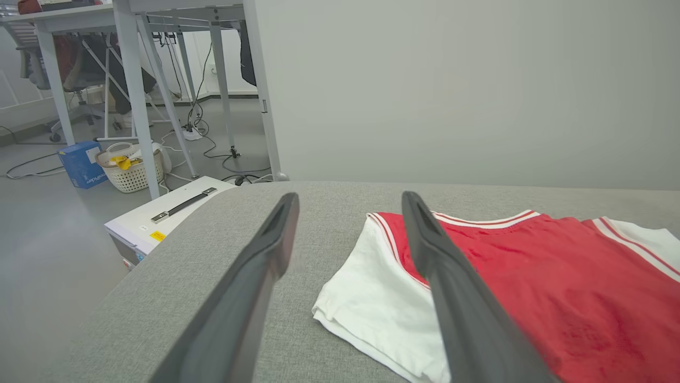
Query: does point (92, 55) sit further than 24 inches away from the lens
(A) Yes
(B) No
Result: (A)
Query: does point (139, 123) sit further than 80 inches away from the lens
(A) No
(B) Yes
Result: (A)
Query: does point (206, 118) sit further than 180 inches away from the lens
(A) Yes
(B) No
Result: (B)
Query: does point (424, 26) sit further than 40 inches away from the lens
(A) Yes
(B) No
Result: (B)
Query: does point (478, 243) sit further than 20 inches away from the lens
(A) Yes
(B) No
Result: (B)
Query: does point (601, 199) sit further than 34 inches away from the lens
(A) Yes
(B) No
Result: (B)
